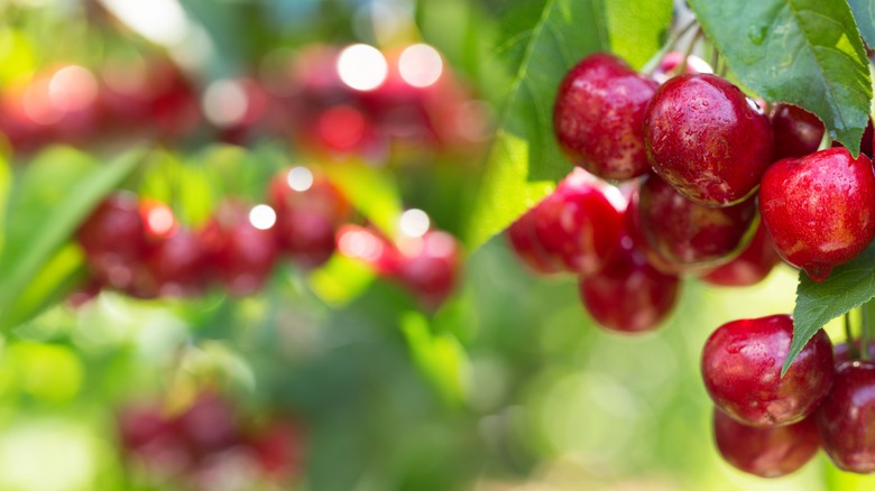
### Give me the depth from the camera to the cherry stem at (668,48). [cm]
Close to 34.1 cm.

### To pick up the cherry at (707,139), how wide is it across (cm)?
Around 2.6 cm across.

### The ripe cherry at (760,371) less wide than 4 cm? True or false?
true

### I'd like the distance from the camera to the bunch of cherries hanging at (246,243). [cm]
Around 48.5 cm.

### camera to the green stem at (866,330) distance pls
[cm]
I'd say 33.0 cm.

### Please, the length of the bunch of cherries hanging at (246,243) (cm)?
11.2 cm end to end.

